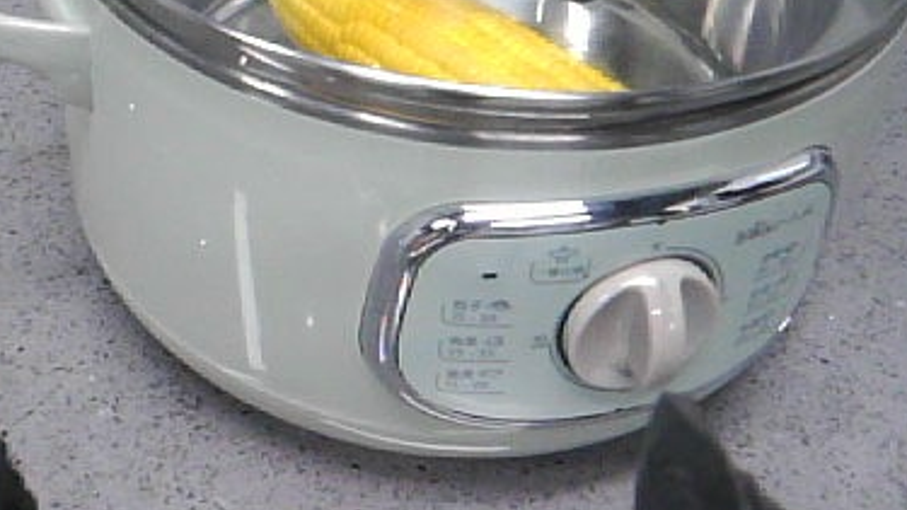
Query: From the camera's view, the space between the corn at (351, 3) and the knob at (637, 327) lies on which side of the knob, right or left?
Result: Left
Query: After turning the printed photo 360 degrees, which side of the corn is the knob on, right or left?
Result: Right
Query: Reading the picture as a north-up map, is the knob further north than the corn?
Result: No
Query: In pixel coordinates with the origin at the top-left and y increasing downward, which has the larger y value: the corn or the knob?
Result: The knob
